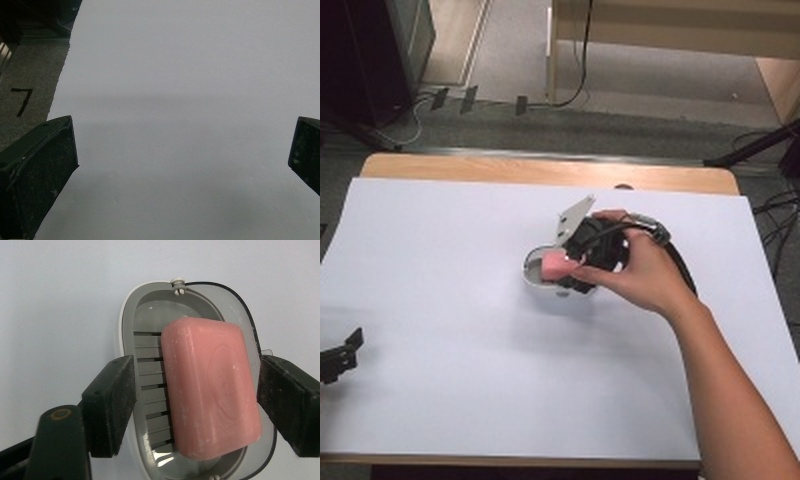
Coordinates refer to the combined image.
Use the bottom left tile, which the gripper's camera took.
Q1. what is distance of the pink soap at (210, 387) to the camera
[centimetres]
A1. Somewhere near 11.9 cm.

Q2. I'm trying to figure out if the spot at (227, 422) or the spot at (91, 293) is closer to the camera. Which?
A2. The spot at (227, 422), it seems.

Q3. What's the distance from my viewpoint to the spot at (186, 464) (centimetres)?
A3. Roughly 12.3 cm from the viewpoint.

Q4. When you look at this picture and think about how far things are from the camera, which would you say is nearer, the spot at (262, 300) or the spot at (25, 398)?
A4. That's the spot at (25, 398).

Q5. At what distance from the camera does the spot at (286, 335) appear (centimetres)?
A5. Around 19.1 cm.

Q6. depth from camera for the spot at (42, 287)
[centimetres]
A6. Close to 18.2 cm.

